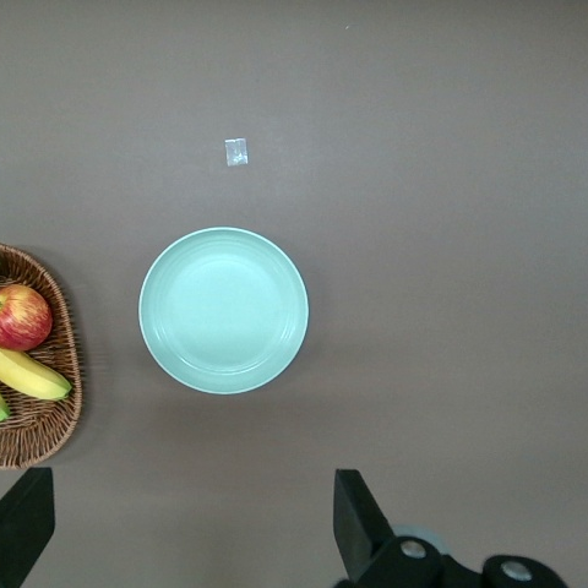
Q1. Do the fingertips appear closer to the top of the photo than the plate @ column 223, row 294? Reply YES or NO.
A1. NO.

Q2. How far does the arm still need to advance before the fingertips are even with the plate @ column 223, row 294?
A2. Roughly 41.1 centimetres ahead of the tips.

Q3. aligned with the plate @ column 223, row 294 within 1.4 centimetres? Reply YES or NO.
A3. NO

